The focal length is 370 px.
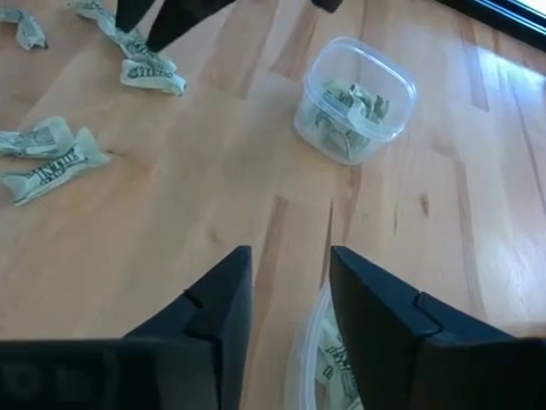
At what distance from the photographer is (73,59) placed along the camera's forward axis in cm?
27.4

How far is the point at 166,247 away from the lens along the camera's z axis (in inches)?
8.97

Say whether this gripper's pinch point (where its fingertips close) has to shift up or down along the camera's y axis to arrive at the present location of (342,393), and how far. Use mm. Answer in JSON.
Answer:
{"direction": "down", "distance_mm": 85}

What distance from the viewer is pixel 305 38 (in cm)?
38.0

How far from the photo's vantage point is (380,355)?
0.251 feet

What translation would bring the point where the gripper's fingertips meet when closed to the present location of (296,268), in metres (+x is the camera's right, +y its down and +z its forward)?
(0.007, 0.024, 0.140)

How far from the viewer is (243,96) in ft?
1.023

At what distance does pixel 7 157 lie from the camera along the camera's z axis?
0.222 meters

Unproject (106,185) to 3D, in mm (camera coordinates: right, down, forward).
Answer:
(-107, -13, 235)

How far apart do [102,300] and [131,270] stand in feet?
0.072

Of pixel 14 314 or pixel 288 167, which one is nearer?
pixel 14 314

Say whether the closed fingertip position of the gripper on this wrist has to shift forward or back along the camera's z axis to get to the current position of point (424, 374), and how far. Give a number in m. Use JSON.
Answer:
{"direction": "back", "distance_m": 0.048}

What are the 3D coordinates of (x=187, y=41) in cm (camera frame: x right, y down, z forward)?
(-7.5, -14.3, 32.2)

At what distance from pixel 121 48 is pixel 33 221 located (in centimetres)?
16.0

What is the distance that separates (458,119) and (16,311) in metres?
0.417

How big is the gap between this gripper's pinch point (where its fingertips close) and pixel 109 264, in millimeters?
146

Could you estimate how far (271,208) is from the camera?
0.266m

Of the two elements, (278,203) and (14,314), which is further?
(278,203)

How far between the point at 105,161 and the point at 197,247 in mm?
80

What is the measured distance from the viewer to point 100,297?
202mm

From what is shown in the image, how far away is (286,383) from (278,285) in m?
0.057

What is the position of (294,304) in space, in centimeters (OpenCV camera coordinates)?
(1.3, 6.3, 23.6)

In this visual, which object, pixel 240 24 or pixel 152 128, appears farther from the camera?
pixel 240 24

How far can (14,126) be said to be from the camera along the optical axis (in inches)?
9.20

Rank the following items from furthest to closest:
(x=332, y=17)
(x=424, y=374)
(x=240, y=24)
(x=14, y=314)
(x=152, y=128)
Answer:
(x=332, y=17) > (x=240, y=24) > (x=152, y=128) > (x=14, y=314) > (x=424, y=374)

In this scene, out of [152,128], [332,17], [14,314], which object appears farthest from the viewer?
[332,17]

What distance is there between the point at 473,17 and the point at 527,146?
0.237 meters
